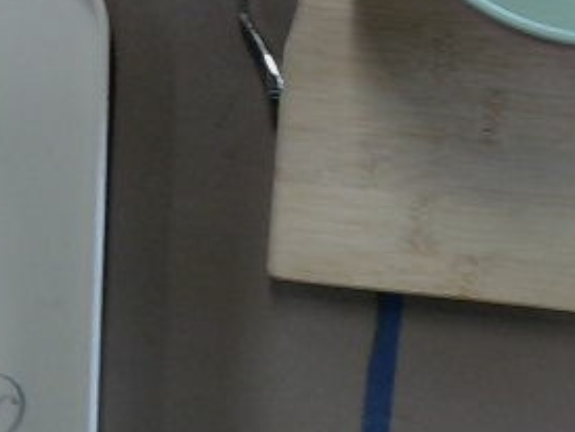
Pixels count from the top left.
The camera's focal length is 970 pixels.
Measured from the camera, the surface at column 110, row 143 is 342 millimetres away.
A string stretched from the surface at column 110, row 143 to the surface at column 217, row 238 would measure 50 millimetres.
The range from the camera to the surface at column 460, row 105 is 314 millimetres.
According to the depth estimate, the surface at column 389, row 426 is 337 millimetres from the camera.
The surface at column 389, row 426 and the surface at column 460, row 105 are 113 millimetres apart.
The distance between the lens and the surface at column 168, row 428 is 347 millimetres.
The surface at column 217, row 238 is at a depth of 340 millimetres.
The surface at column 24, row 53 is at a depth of 343 millimetres.
